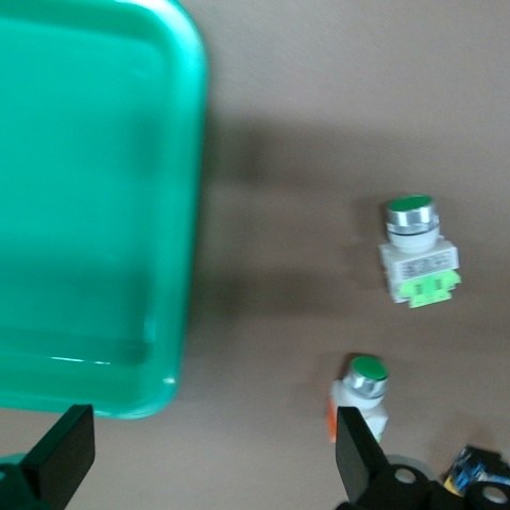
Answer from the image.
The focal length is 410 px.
Q: By how much, and which way, is the green tray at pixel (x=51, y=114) off to the side of the gripper?
A. left by 0.10 meters B. right by 0.10 meters
A: A. left by 0.10 meters
Q: vertical offset of the green tray from the tool axis in the gripper's frame?
A. up by 0.14 meters B. down by 0.14 meters
A: A. up by 0.14 meters
Q: Along the gripper's forward direction, how far do the fingertips have left to the green tray?
A. 0.08 meters B. 0.17 meters C. 0.04 meters D. 0.36 meters
A: A. 0.08 meters
